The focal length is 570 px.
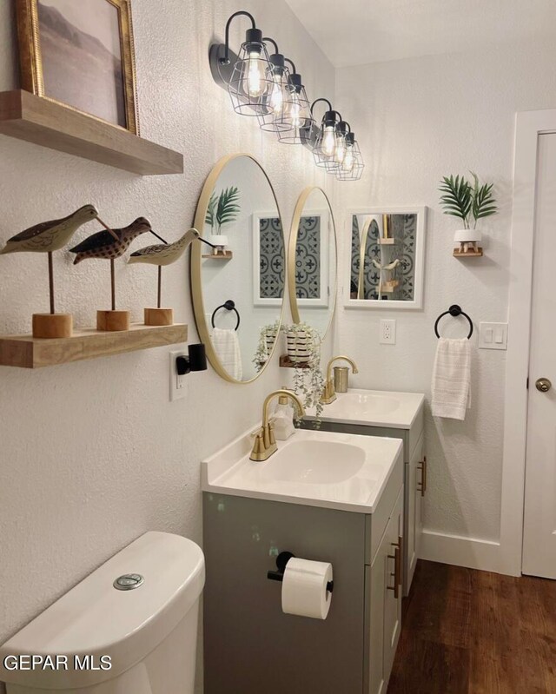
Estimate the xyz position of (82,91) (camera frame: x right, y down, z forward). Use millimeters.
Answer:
(-362, -475, 1062)

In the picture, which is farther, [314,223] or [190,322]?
[314,223]

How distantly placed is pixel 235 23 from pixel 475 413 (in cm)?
196

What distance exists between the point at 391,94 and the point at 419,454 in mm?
1707

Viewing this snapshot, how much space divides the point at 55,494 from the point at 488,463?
2.21 metres

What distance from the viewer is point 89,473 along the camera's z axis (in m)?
1.17

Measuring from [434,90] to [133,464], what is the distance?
7.40 feet

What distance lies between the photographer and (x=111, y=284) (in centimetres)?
112

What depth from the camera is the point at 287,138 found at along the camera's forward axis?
2125 millimetres

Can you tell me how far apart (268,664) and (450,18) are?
7.95ft

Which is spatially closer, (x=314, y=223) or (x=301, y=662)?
(x=301, y=662)

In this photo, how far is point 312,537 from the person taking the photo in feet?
5.01

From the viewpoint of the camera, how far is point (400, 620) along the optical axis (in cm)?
220

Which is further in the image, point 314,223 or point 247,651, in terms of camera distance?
point 314,223

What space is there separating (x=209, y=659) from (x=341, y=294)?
1.79m

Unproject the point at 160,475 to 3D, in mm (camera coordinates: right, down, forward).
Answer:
(-294, 321, 1429)

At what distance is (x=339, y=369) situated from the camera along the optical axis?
279cm

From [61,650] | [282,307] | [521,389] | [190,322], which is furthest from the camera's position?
[521,389]

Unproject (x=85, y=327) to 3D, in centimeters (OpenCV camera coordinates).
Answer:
(-38, -4, 113)

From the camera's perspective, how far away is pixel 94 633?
979 millimetres

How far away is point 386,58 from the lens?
2.69 metres

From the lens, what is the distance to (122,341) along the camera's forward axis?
1.04 metres

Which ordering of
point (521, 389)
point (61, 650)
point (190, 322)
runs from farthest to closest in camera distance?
point (521, 389) > point (190, 322) > point (61, 650)
